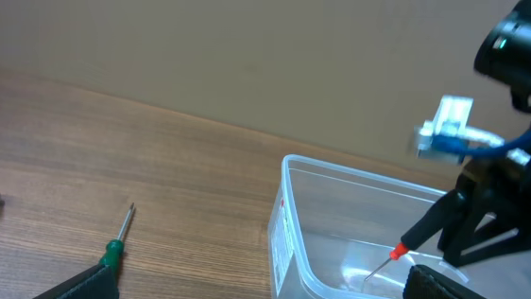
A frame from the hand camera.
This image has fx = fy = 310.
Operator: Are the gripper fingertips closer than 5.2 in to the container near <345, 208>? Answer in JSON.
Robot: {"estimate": false}
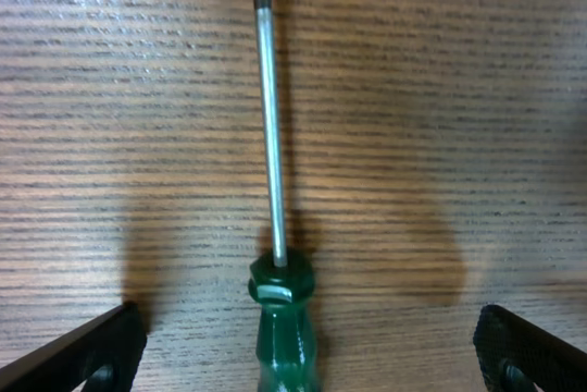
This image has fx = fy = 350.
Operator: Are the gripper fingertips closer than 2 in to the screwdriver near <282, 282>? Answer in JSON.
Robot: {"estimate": true}
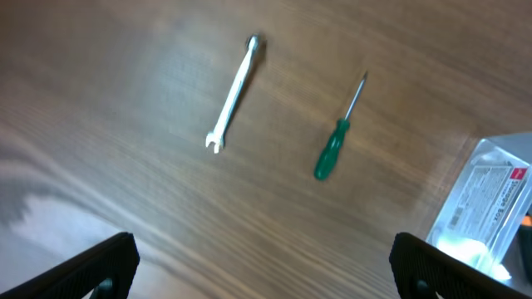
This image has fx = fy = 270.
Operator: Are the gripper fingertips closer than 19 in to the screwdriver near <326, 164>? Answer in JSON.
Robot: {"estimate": true}
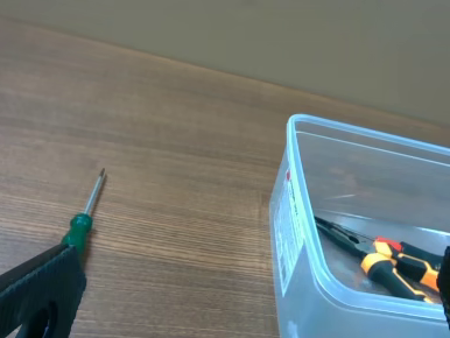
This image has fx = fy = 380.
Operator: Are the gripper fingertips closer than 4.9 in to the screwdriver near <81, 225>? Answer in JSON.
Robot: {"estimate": false}
